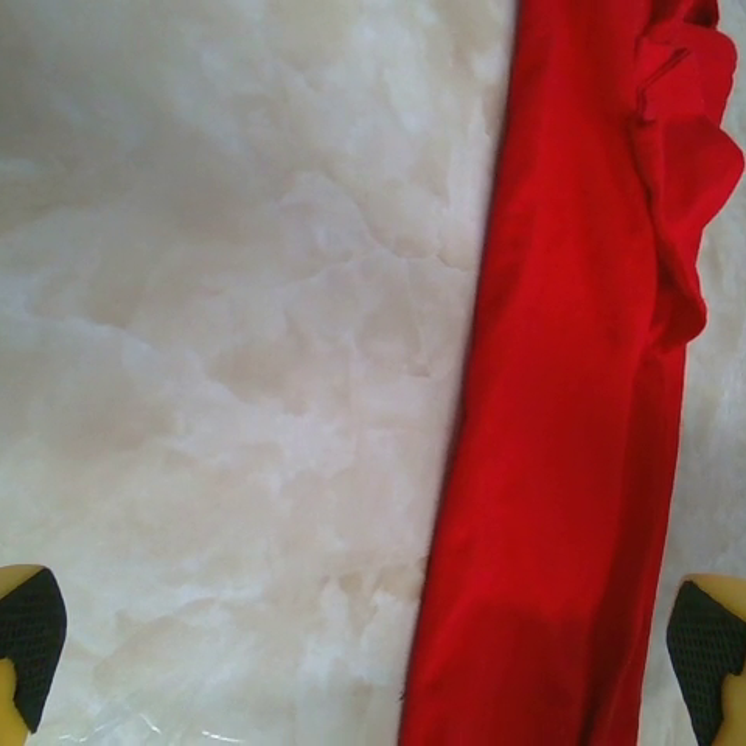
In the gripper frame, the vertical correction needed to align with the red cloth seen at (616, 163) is 4 cm up.
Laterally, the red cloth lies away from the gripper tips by 11 cm to the right.
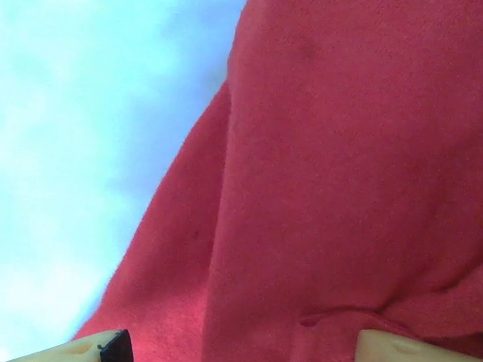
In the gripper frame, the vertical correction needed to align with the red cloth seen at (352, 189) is 4 cm up.
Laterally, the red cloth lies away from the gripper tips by 3 cm to the right.
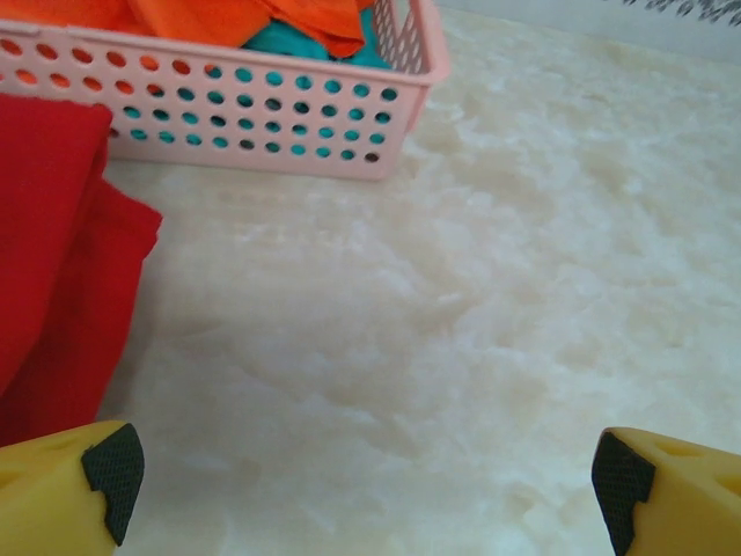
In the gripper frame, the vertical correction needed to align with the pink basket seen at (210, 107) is 5 cm up.
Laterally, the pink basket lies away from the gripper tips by 8 cm to the left.
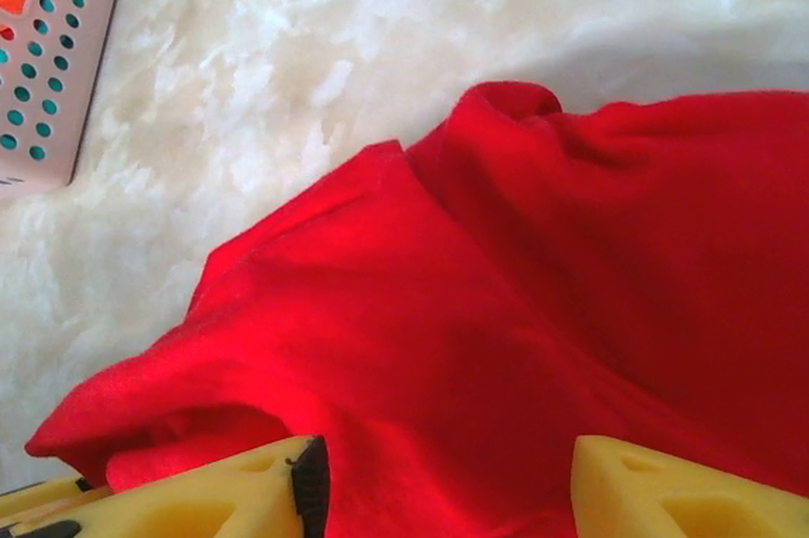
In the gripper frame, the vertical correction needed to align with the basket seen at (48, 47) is 4 cm up.
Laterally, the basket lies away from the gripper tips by 23 cm to the left.
